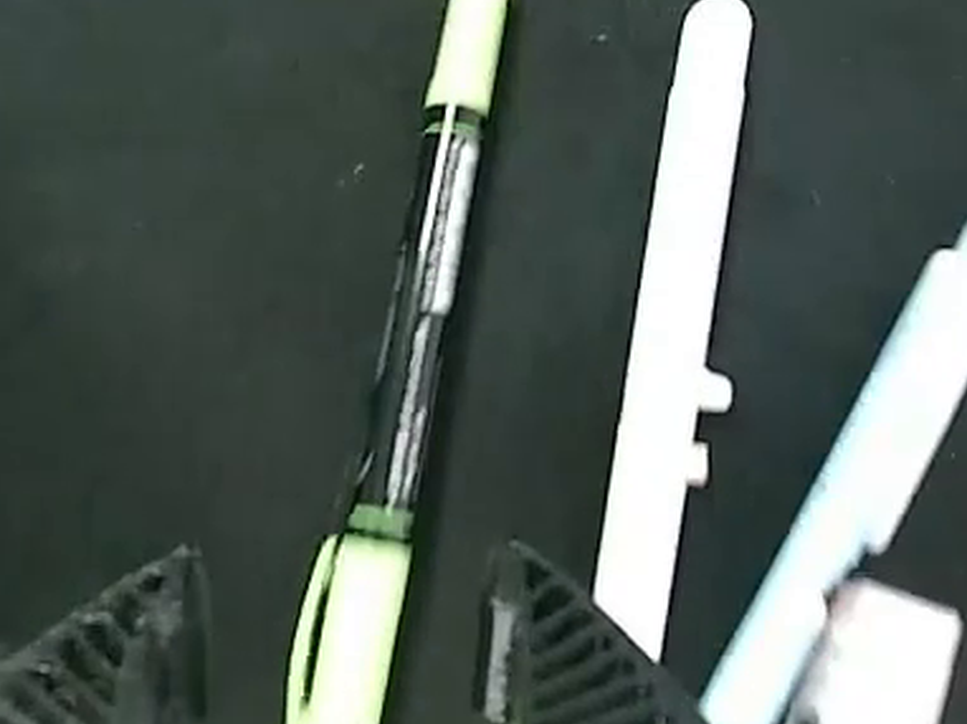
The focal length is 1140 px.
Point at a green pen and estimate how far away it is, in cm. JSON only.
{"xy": [401, 454], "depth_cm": 19.1}
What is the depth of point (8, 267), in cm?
19.5
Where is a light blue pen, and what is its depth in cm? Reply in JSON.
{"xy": [859, 479], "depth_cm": 19.0}
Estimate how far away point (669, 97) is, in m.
0.199
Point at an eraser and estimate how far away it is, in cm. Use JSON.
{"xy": [849, 720], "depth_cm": 17.9}
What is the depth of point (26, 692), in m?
0.109
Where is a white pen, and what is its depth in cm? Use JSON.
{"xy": [672, 330], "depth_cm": 19.2}
